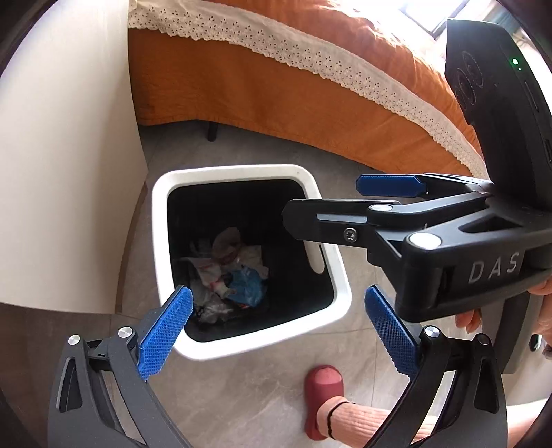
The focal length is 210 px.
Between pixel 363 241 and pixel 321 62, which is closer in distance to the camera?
pixel 363 241

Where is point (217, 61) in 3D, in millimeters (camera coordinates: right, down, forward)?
(-116, -337, 310)

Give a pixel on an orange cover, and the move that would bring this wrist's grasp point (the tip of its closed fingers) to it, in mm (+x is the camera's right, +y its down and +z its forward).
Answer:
(276, 90), offset (1, -343, 261)

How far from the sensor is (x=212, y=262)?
0.410m

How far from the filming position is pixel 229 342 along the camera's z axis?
181 mm

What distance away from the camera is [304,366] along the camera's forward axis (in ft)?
1.497

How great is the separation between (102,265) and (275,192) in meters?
0.313

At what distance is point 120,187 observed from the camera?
298 millimetres

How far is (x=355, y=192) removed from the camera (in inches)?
28.81

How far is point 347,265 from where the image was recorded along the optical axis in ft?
1.969

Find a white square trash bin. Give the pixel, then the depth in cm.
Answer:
(340, 293), 23.7 cm

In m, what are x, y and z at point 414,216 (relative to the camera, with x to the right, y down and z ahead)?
(0.040, -0.004, 0.052)

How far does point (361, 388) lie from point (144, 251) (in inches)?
28.04

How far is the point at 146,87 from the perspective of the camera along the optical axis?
32.9cm

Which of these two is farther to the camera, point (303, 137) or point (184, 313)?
point (303, 137)

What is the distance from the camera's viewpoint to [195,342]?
0.171 metres

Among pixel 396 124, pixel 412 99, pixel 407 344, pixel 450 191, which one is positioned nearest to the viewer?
pixel 407 344

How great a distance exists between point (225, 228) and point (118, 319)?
1.131 feet

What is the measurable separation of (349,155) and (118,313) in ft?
2.478
